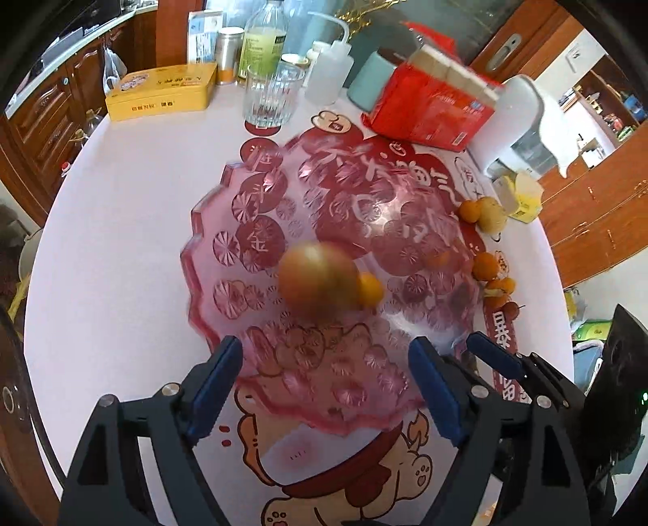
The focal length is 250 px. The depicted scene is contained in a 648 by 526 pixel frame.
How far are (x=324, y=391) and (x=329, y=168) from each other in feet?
0.725

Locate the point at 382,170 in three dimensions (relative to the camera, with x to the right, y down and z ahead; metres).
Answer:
(0.069, -0.120, 0.263)

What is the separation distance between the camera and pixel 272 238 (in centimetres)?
25.0

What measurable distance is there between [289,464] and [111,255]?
0.911 feet

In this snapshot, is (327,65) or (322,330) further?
(327,65)

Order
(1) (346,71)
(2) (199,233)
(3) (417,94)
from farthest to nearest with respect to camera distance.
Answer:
(1) (346,71), (3) (417,94), (2) (199,233)

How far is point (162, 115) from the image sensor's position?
0.270 meters

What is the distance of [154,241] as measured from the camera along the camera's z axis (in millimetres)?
215

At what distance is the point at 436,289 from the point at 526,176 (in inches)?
19.70

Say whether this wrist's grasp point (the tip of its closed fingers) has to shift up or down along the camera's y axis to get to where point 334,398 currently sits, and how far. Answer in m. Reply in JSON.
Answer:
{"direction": "down", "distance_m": 0.058}

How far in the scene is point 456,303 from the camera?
23.2cm

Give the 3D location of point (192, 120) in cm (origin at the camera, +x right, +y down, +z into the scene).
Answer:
(-19.4, -23.1, 28.3)

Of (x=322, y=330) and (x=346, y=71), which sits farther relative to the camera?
(x=346, y=71)

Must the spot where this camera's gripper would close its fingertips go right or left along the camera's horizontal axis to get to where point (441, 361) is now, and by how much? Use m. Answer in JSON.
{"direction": "right", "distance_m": 0.049}

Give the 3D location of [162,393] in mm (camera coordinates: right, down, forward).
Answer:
(-56, 42, 67)

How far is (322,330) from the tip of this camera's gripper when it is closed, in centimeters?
11.0

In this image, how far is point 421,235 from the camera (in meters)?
0.270

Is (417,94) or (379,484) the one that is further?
(417,94)

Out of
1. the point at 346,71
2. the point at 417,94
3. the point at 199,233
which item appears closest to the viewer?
the point at 199,233

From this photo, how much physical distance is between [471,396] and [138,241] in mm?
294

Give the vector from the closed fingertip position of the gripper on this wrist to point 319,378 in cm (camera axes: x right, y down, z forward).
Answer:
(-0.2, 4.9, 5.7)

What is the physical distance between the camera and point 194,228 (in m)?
0.168

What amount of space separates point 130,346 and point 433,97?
53.4 centimetres

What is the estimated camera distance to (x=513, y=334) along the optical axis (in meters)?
0.341

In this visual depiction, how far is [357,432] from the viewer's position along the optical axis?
0.702ft

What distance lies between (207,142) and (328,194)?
0.184 m

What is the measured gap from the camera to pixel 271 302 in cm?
22.4
